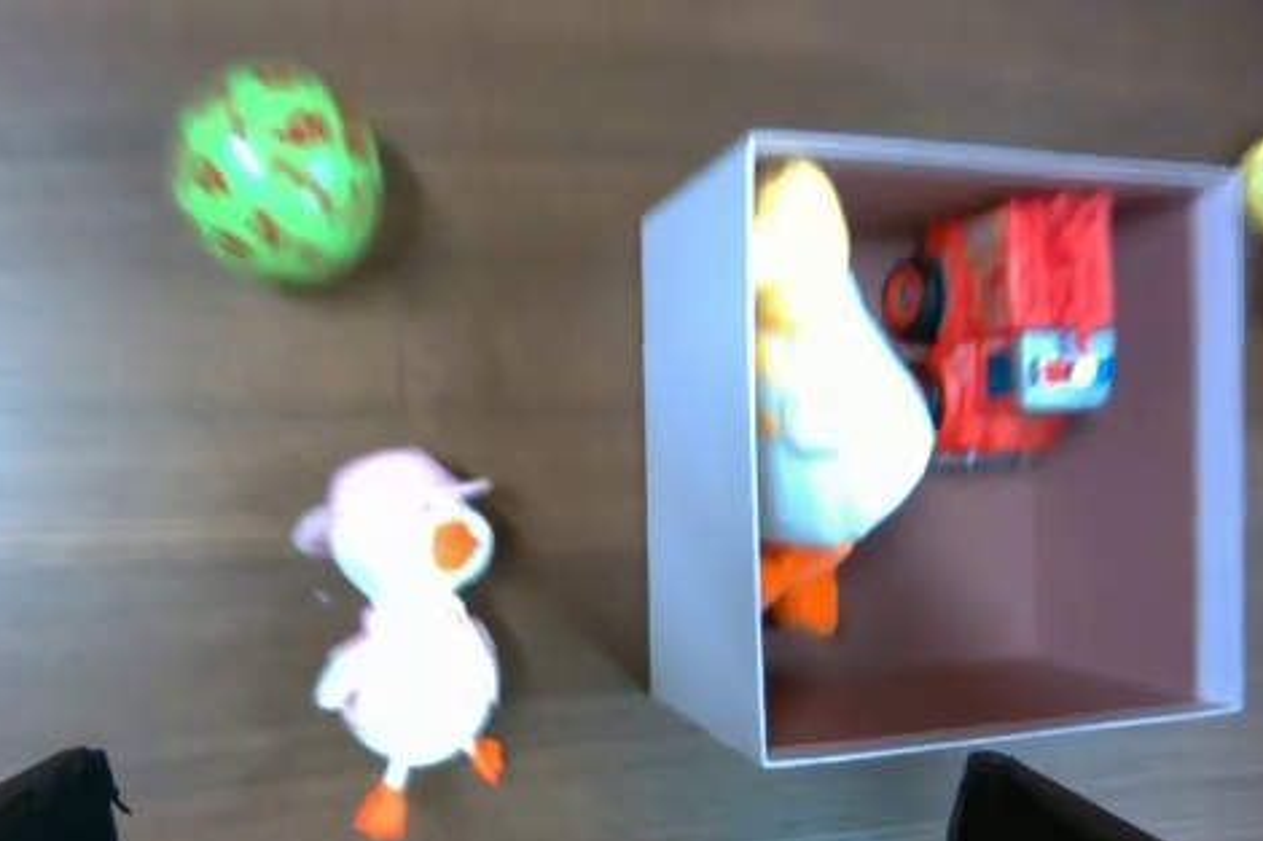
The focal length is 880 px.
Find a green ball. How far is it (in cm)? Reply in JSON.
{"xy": [275, 184], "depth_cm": 25.6}
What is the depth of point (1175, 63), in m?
0.412
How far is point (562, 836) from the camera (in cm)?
34.4
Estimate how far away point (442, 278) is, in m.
0.331
